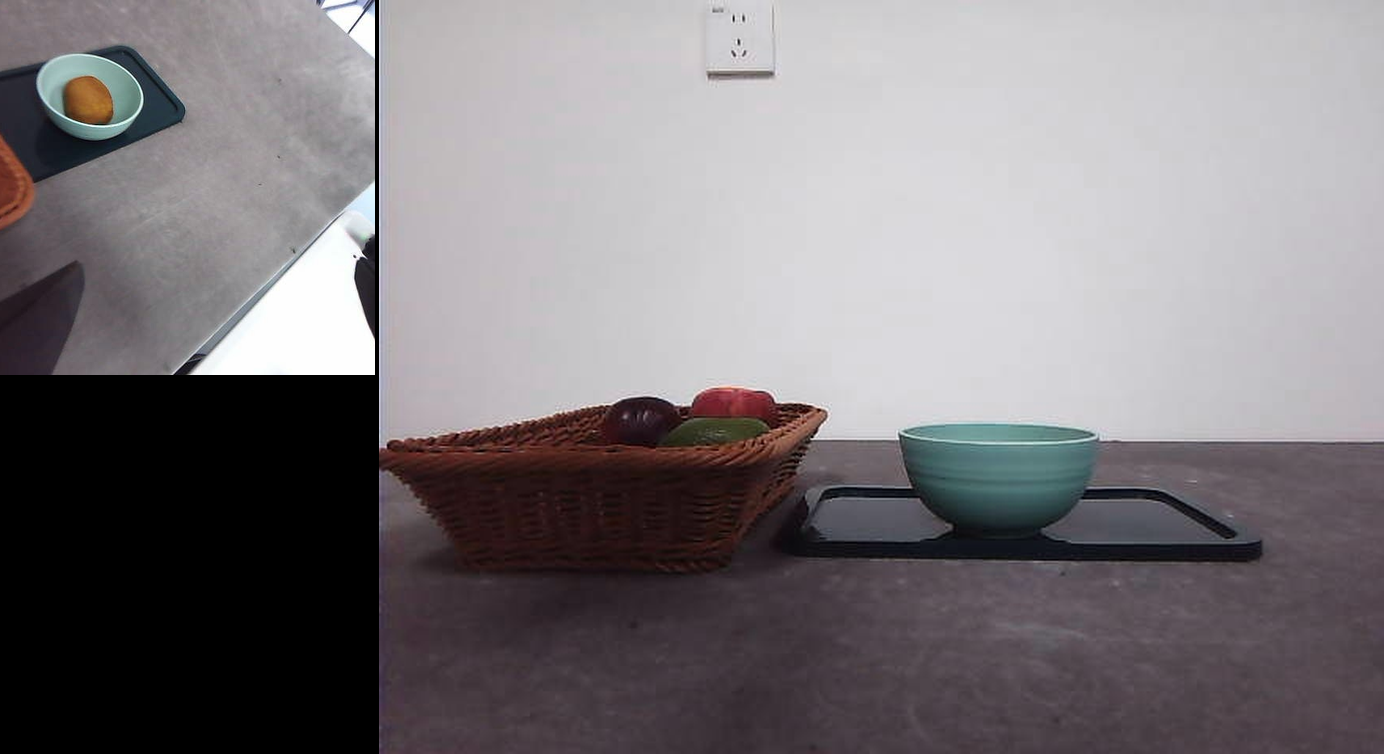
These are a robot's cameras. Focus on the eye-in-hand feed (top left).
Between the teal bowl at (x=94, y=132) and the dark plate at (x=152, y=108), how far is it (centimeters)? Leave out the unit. 11.8
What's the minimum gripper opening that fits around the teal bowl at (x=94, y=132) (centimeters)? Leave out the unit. 12.2
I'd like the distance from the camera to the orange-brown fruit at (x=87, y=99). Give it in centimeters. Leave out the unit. 44.6
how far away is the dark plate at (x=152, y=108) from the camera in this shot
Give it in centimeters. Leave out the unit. 53.5
